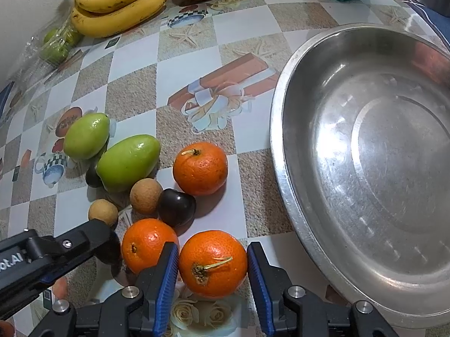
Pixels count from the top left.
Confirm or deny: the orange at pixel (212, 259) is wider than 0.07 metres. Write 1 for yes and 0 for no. 0
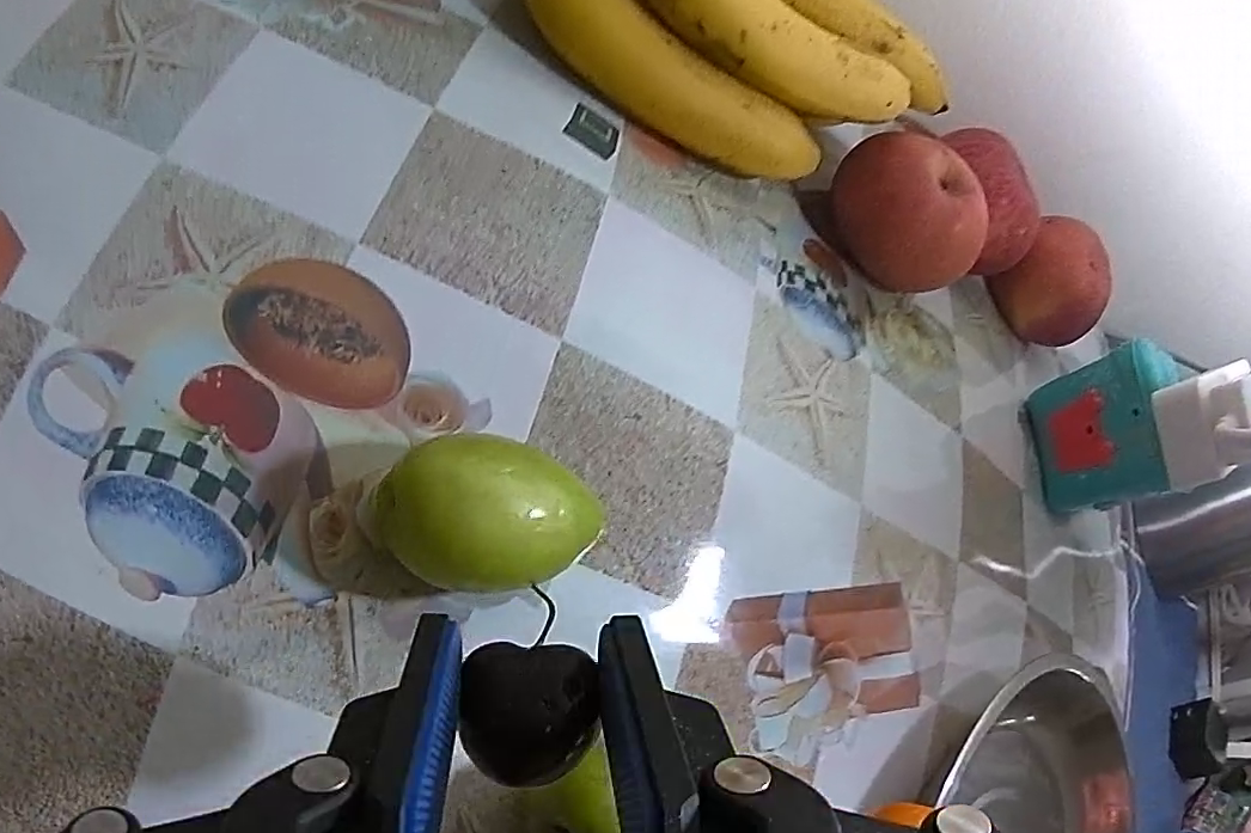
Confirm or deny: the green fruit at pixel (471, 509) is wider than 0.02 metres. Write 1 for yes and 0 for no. 1
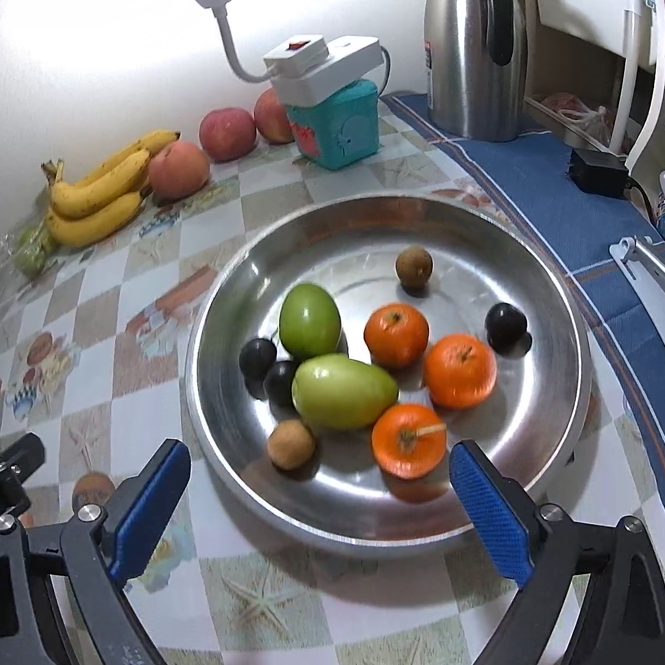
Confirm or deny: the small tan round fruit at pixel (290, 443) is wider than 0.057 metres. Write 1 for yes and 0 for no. 0
